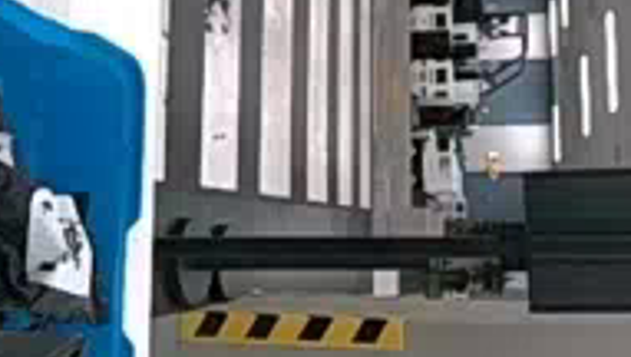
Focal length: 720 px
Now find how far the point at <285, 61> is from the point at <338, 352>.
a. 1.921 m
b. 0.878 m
a.

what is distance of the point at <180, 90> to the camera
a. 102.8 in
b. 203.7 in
a.

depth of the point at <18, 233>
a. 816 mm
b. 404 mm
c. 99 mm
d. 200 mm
b.

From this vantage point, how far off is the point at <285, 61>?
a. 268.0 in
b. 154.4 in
b.

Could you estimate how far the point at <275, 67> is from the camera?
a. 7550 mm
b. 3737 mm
b.

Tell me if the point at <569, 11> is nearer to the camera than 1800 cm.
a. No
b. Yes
b.

